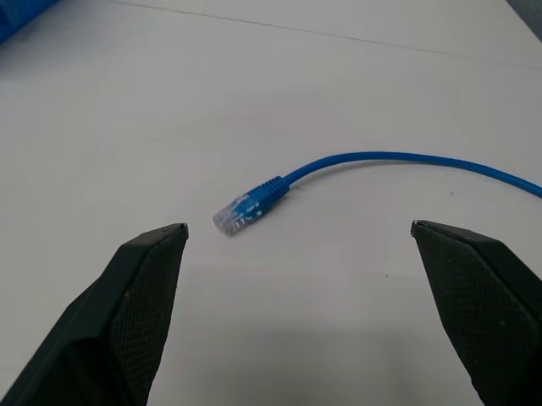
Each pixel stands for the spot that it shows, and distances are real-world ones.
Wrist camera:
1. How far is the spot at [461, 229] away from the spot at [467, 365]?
3.3cm.
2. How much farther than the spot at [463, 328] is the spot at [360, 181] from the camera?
11.8cm.
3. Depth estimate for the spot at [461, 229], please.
8.9cm.
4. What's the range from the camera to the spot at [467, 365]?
7.4cm.
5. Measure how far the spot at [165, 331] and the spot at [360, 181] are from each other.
14.4cm.
